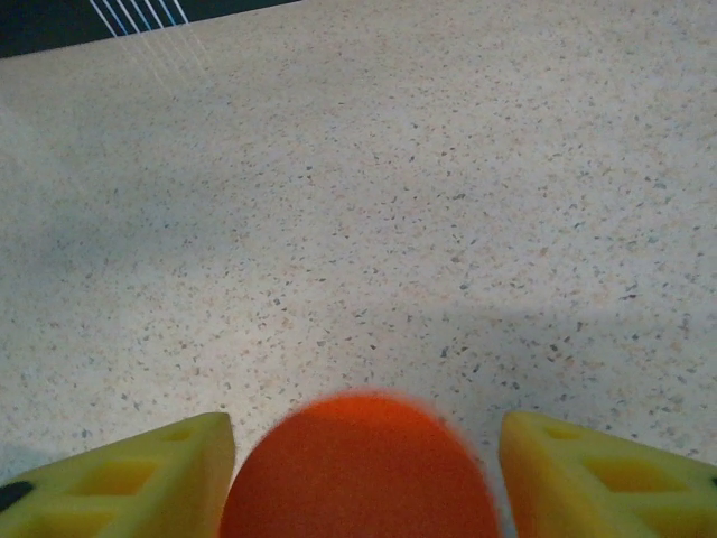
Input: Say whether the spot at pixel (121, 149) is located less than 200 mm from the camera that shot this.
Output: No
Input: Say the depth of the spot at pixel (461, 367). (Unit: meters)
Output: Approx. 0.198 m
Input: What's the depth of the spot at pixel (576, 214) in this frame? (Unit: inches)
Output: Approx. 8.9 in
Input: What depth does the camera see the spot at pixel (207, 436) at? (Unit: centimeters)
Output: Approx. 7.9 cm
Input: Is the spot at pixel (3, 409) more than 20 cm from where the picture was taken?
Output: Yes
